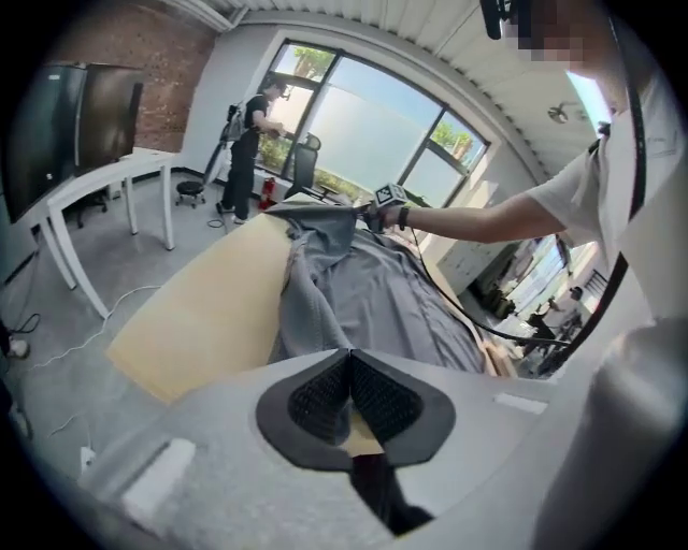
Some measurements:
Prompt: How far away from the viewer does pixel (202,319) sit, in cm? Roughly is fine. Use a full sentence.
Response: In this image, the depth of pixel (202,319) is roughly 22 cm.

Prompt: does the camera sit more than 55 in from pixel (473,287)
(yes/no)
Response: yes

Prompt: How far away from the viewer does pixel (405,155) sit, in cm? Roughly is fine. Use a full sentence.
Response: The estimated depth of pixel (405,155) from the camera is 198 cm.

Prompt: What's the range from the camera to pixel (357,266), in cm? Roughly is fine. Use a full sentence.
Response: The distance from the camera to pixel (357,266) is 53 cm.

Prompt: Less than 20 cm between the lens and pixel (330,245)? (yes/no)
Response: no

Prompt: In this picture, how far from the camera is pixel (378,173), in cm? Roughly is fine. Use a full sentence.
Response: Seen from the camera, pixel (378,173) lies at a depth of 218 cm.

